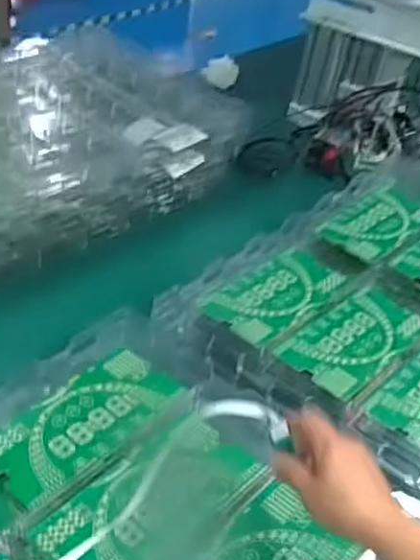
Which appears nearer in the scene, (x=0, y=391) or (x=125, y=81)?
(x=0, y=391)

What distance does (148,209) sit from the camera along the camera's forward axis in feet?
3.797

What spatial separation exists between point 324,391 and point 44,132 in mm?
672

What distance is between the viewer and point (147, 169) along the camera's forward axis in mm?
1116

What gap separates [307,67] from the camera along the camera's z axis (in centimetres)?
143.9

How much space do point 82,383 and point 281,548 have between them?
29.5 cm

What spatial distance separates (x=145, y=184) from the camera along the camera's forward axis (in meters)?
1.125

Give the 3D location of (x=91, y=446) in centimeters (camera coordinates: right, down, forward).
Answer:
(-12.8, 17.9, 64.2)

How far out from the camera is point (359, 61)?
155.6 cm

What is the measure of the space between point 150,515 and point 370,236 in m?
0.620

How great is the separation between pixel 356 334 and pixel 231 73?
87.8 cm

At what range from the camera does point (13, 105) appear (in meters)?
1.163

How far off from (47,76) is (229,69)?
471mm

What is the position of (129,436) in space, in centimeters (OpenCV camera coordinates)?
(-8.7, 17.1, 65.7)

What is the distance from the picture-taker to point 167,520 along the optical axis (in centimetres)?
57.9

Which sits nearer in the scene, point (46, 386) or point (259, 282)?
point (46, 386)

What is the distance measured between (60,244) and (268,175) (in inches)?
18.57

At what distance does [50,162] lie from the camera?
1.056m

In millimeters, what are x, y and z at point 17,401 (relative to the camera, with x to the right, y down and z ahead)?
(-224, 139, 690)

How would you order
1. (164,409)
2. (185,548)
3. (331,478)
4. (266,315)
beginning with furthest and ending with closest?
1. (266,315)
2. (164,409)
3. (185,548)
4. (331,478)

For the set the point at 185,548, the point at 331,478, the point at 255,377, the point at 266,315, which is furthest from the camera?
the point at 266,315

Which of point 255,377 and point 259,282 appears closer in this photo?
point 255,377

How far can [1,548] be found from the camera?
54.0cm
